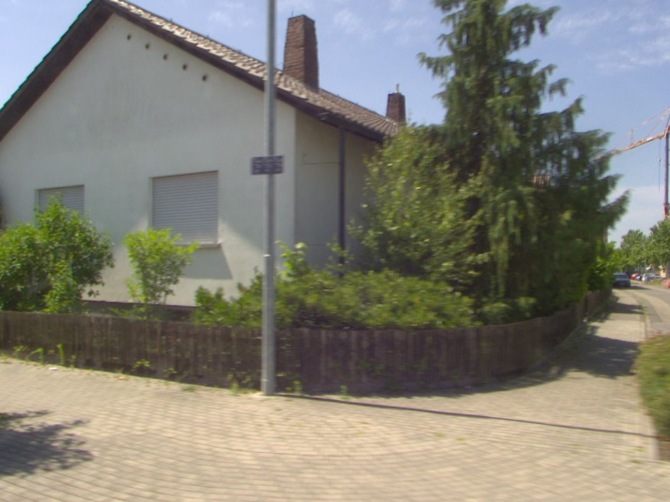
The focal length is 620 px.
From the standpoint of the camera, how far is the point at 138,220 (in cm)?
1273

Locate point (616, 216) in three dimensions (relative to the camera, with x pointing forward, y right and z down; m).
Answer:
(11.75, 5.29, -0.60)

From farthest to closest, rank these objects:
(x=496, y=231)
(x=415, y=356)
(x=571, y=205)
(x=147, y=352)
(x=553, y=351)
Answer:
1. (x=571, y=205)
2. (x=553, y=351)
3. (x=496, y=231)
4. (x=147, y=352)
5. (x=415, y=356)

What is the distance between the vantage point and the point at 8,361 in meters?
9.50

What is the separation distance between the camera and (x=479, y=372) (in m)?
7.78

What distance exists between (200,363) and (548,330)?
5.59m

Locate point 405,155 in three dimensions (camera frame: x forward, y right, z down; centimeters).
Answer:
(939, 106, -138)

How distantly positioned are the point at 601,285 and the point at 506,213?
626 inches

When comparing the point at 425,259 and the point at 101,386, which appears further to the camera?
the point at 425,259

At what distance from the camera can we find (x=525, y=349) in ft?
28.4

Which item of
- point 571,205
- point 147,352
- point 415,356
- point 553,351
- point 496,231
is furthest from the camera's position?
point 571,205

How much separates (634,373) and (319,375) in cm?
492

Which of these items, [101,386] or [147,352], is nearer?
[101,386]

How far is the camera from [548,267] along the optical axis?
10.0 m

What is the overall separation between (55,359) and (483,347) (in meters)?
6.41

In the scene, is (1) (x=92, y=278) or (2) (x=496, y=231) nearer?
(2) (x=496, y=231)

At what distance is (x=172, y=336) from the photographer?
788cm

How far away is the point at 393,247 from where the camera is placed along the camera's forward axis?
920 cm

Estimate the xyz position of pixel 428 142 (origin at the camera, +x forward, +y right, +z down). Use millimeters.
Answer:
(9356, 1398, -1558)

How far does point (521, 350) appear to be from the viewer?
849 cm

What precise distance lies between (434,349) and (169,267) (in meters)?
4.86

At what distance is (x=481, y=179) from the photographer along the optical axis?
938 cm

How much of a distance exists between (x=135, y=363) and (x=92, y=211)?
622 cm
